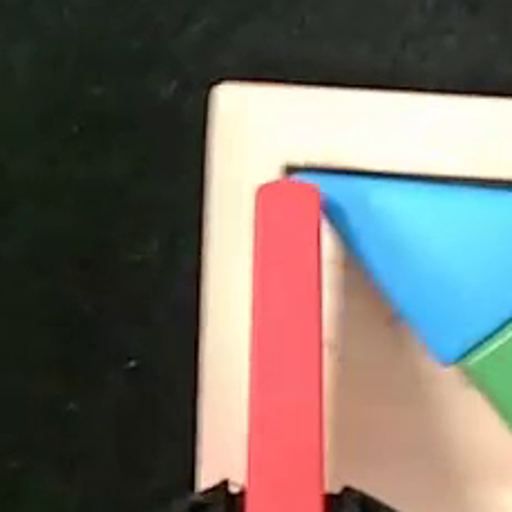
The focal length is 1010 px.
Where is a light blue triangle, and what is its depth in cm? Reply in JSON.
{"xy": [457, 253], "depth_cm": 14.5}
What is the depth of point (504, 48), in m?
0.142
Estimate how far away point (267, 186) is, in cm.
13.9
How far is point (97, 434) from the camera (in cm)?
16.8
